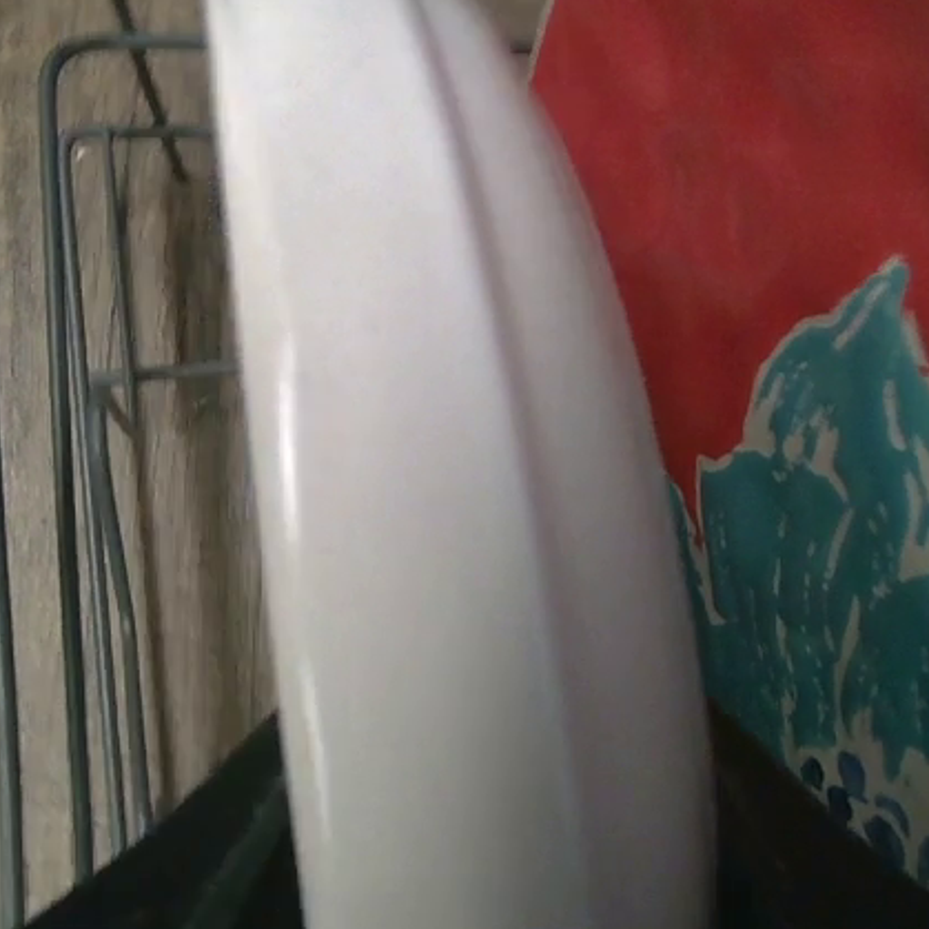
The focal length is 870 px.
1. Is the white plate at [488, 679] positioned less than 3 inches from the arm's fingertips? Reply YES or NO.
YES
